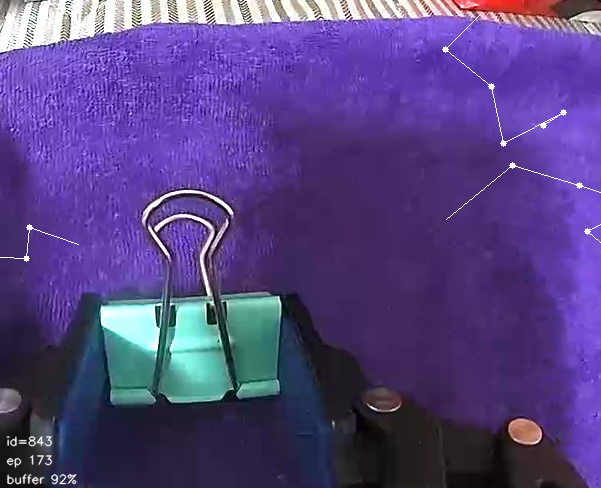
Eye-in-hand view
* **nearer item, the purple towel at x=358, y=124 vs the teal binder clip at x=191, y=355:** teal binder clip
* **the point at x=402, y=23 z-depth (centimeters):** 15
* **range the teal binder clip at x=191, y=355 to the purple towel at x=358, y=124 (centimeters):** 9
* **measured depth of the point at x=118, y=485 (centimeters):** 10
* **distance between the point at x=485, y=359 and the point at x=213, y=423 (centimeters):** 8
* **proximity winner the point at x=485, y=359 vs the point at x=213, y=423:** point at x=213, y=423
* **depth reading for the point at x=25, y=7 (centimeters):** 17
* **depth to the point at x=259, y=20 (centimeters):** 19
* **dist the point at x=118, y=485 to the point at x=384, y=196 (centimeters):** 11
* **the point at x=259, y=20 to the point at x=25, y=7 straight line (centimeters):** 11
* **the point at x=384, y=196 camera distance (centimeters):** 15
